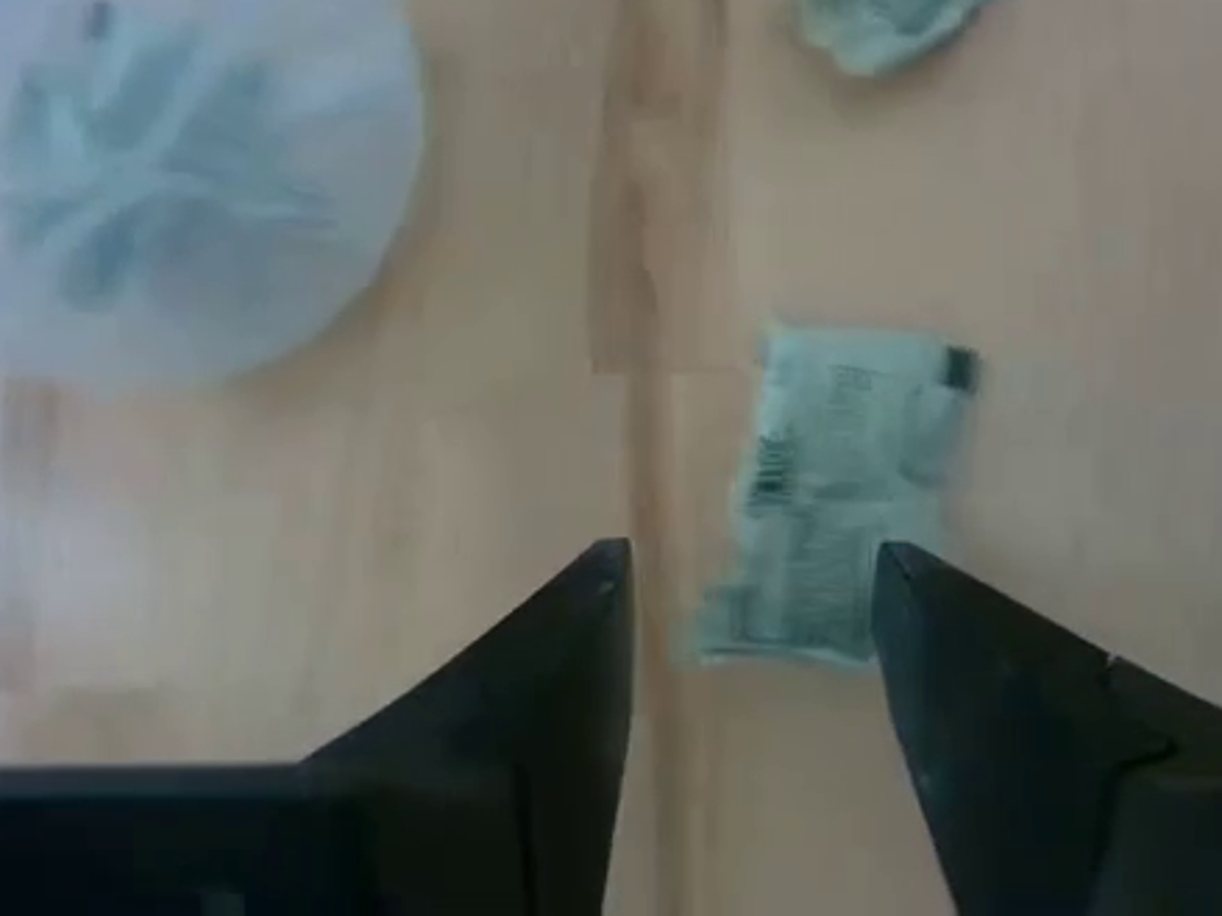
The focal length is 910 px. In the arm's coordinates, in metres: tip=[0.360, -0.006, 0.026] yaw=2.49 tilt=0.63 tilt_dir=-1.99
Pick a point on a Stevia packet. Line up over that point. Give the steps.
Stevia packet: at (830, 494)
Going straight down, the gripper lands at: (763, 584)
Error right in the picture ~ 0.009 m
Error up in the picture ~ 0.012 m
Picture right, in the arm's axes = (cos(yaw), sin(yaw)) = (cos(2.49), sin(2.49)) = (-0.795, 0.606)
Picture up, in the arm's axes = (-sin(yaw), cos(yaw)) = (-0.606, -0.795)
Move = error right * picture right + error up * picture up = 0.009 * (-0.795, 0.606) + 0.012 * (-0.606, -0.795) = (-0.014, -0.004) m
Goal = tip + move = (0.360, -0.006) + (-0.014, -0.004) = (0.346, -0.010) m
Length of the move = sqrt((-0.014)**2 + (-0.004)**2) = 0.015 m
Lined up already (within 0.02 m)? 0.015 < 0.02, so yes
